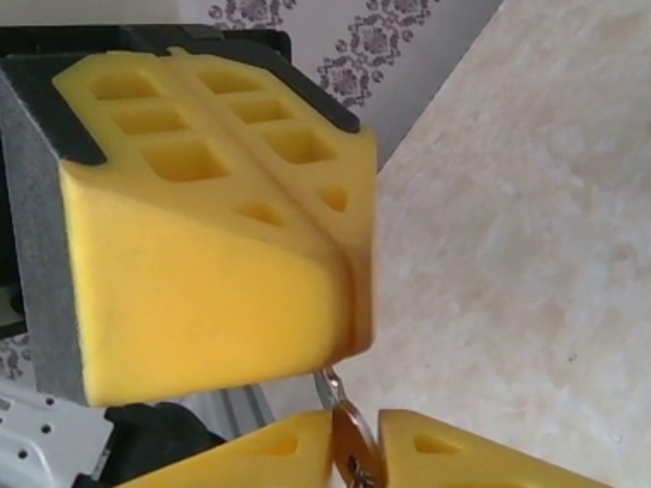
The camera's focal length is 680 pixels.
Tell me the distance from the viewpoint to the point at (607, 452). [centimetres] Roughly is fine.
33
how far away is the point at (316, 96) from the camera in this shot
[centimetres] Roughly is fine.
12
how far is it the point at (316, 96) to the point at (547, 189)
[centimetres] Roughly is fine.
39
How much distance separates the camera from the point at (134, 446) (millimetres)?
442
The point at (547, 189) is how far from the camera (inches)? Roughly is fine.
19
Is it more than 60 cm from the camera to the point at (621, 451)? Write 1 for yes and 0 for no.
0
